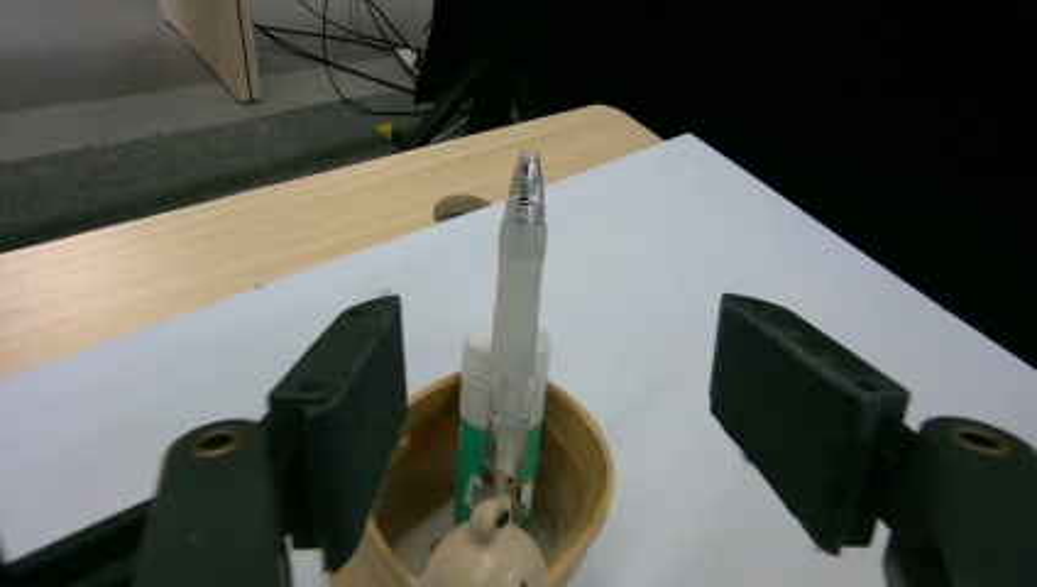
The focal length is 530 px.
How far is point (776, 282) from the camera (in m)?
0.37
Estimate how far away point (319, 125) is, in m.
1.53
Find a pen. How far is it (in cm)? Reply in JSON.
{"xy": [524, 226], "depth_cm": 11.5}
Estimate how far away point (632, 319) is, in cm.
31.7
